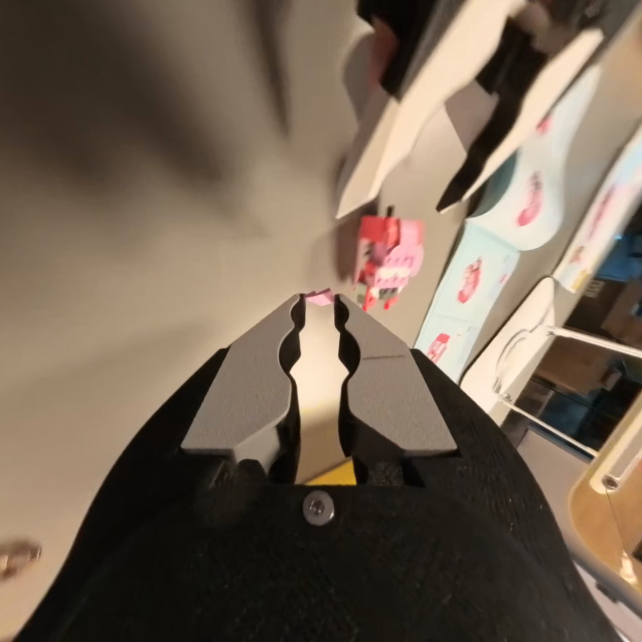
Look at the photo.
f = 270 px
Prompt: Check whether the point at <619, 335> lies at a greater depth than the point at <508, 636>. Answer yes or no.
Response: Yes.

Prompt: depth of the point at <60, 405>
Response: Approximately 15.4 cm.

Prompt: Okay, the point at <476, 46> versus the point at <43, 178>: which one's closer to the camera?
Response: Pretty sure it's the point at <476, 46>.

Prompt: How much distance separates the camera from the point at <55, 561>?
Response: Depth: 18.7 cm.

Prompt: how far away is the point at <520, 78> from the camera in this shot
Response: Approximately 12.7 cm.

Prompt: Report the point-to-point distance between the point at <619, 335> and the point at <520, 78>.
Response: Somewhere around 314.7 cm.

